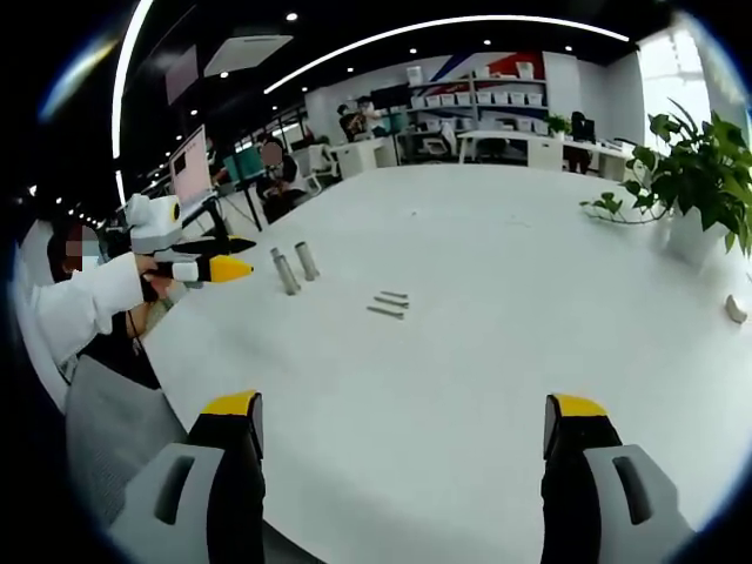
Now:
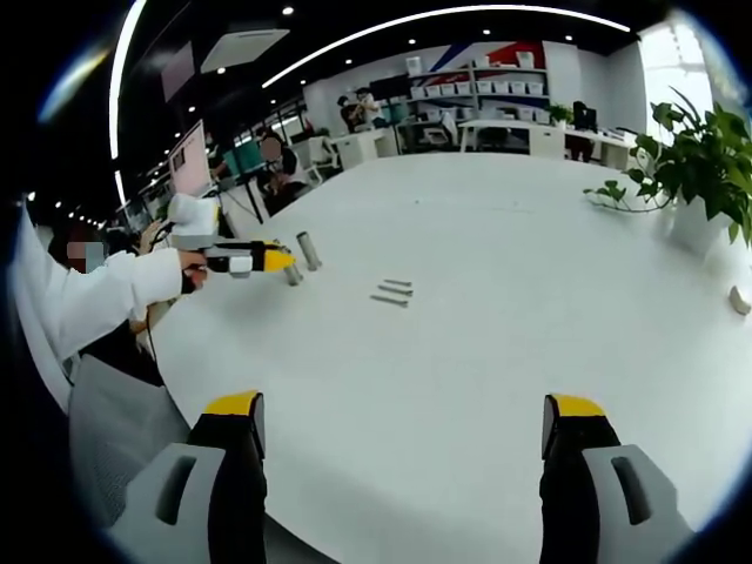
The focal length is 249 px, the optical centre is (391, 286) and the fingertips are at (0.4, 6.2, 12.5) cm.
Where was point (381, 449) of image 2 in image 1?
[377, 455]
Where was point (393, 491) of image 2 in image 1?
[389, 496]
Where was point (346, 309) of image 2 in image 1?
[342, 319]
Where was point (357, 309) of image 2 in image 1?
[354, 320]
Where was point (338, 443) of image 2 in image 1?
[335, 449]
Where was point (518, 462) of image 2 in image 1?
[516, 467]
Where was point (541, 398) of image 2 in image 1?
[542, 400]
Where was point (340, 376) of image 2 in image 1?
[336, 384]
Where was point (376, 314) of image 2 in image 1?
[373, 325]
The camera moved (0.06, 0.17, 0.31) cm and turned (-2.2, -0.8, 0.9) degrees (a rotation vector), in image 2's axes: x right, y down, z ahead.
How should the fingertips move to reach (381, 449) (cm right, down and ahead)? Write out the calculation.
Match in image 1: (377, 455)
Lens distortion: too large to triangulate
Estimated depth ≈ 17.2 cm
Right of the camera ≈ -0.8 cm
Down from the camera ≈ 13.3 cm
Offset = (right, down, depth) − fingertips = (-0.8, 13.3, 17.2) − (0.4, 6.2, 12.5) = (-1.2, 7.1, 4.7) cm
Between the fingers? no
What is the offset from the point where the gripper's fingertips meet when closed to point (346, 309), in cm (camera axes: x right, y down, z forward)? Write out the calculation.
Match in image 1: (342, 319)
Lens distortion: small
With the camera's turn undone = (342, 319) rotated by (2.2, 0.8, -0.9) degrees = (346, 310)
Disparity in y = 310 − 309 = 1 px, too small to triangulate
Estimated depth ≈ 31.3 cm
Right of the camera = (x − centre x) × depth / focal length = (346 − 391) × 31.3 / 249 = -5.7 cm
Down from the camera = (y − centre y) × depth / focal length = (309 − 286) × 31.3 / 249 = 2.9 cm
Offset = (right, down, depth) − fingertips = (-5.7, 2.9, 31.3) − (0.4, 6.2, 12.5) = (-6.1, -3.3, 18.8) cm
Between the fingers? no
